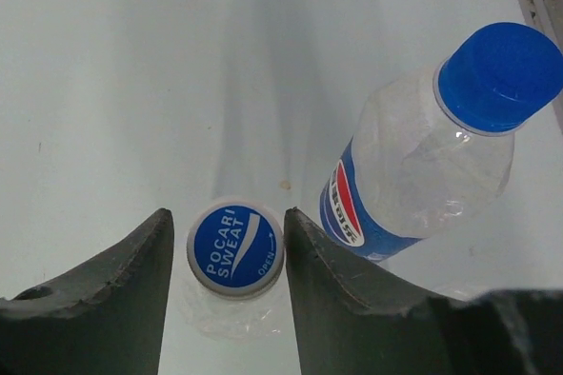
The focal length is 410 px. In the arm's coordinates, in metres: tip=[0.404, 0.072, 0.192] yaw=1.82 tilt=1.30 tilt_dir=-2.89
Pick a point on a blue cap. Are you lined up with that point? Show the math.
Blue cap: at (504, 73)
Spot straight below the gripper: (227, 219)
Gap right in the image ~ 0.084 m
Gap up in the image ~ 0.030 m
Image right, in the arm's axes = (cos(yaw), sin(yaw)) = (cos(1.82), sin(1.82)) = (-0.247, 0.969)
Image up, in the arm's axes = (-sin(yaw), cos(yaw)) = (-0.969, -0.247)
Move = gap right * image right + gap up * image up = 0.084 * (-0.247, 0.969) + 0.030 * (-0.969, -0.247) = (-0.050, 0.074) m
New position = tip + move = (0.404, 0.072) + (-0.050, 0.074) = (0.354, 0.146) m
Length of the move = sqrt((-0.050)**2 + 0.074**2) = 0.089 m
Lined up (within 0.02 m)? 0.089 >= 0.02, so no
